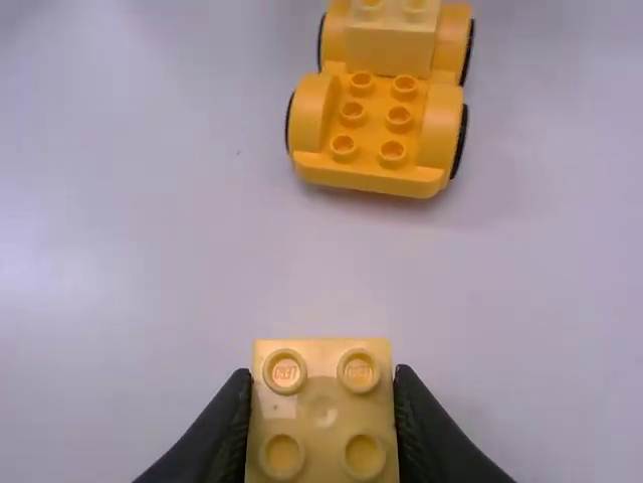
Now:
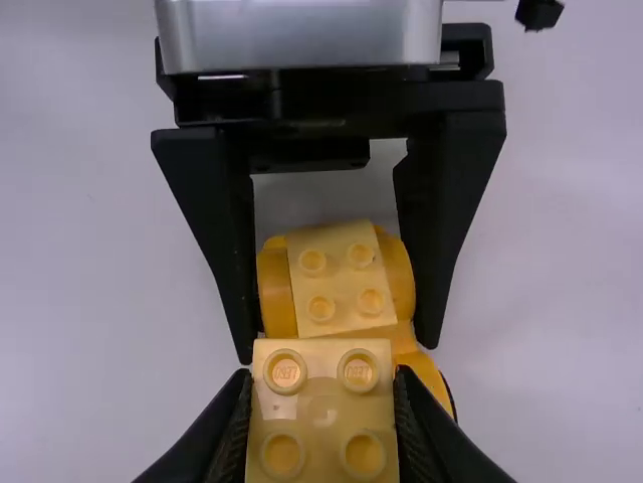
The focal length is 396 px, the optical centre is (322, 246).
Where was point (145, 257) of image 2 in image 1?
[236, 27]
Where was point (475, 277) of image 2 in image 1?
[528, 84]
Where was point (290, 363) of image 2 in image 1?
moved
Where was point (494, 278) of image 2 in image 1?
[549, 89]
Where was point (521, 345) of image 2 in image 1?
[557, 142]
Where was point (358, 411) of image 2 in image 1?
moved
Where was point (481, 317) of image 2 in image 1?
[522, 114]
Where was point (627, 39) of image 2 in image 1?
out of view
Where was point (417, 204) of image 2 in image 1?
out of view
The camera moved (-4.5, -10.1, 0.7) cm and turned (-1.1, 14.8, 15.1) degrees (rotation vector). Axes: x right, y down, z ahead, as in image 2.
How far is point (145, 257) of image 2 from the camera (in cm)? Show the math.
Same point in image 1: (236, 27)
Lens distortion: small
Without the rotation = (236, 27) rotated by (1.1, -14.8, -15.1) degrees = (54, 39)
Disparity in y = 39 - 257 = -218 px
Pixels from centre = 39 - 246 = -207 px
Depth = (focal length × move down - pixels from centre × move ahead) / disparity = (396 × (-10.1) - (-207) × 0.7) / (-218) = (-3999.6 - (-144.9)) / (-218) = -3854.7 / (-218) = 17.7 cm
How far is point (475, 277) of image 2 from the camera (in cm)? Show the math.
Same point in image 1: (528, 84)
Lens distortion: small
Without the rotation = (528, 84) rotated by (1.1, -14.8, -15.1) degrees = (368, 56)
Disparity in y = 56 - 277 = -221 px
Pixels from centre = 56 - 246 = -190 px
Depth = (focal length × move down - pixels from centre × move ahead) / disparity = (396 × (-10.1) - (-190) × 0.7) / (-221) = (-3999.6 - (-133)) / (-221) = -3866.6 / (-221) = 17.5 cm
